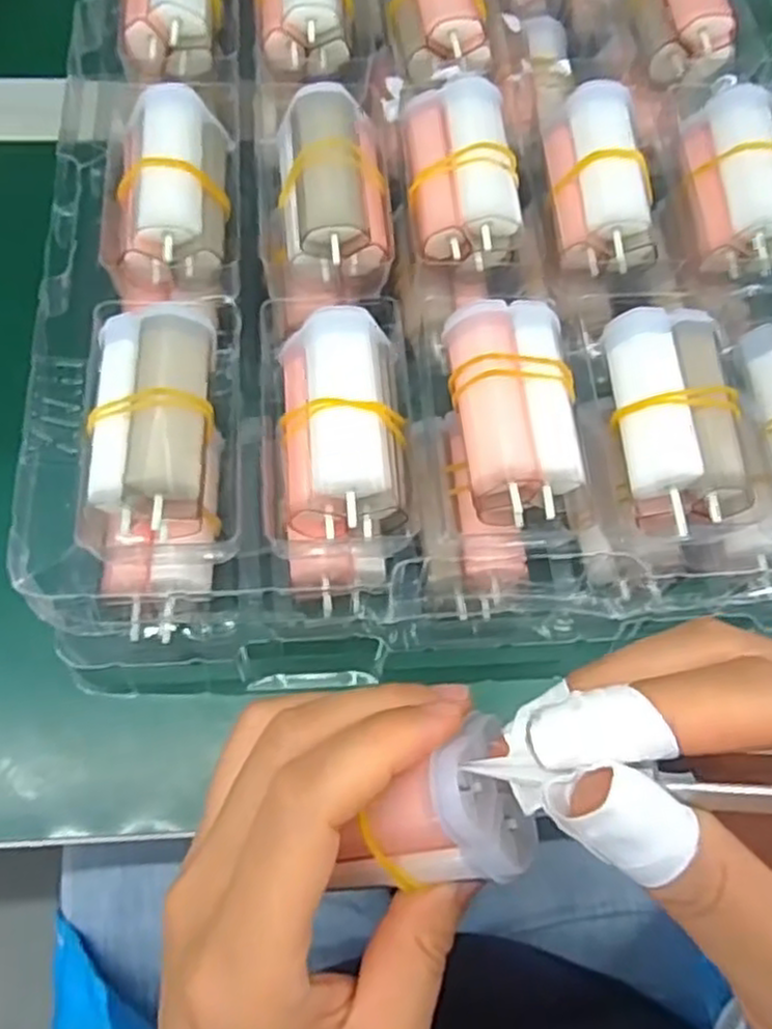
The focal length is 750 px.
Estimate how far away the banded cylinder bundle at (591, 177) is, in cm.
26.9
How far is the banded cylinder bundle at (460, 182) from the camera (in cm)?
26.7
